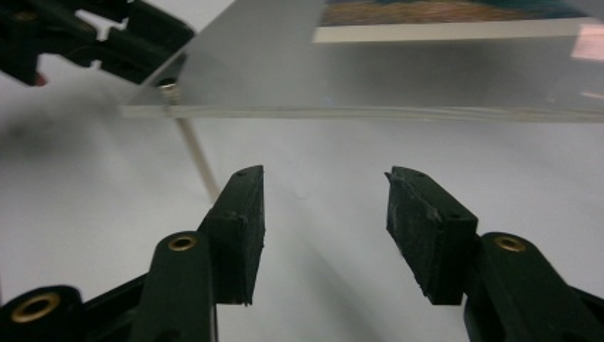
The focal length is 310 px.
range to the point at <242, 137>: 20cm
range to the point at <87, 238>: 16cm
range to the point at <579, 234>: 14cm
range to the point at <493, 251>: 6cm
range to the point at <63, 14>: 14cm
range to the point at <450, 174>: 16cm
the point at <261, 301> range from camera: 13cm
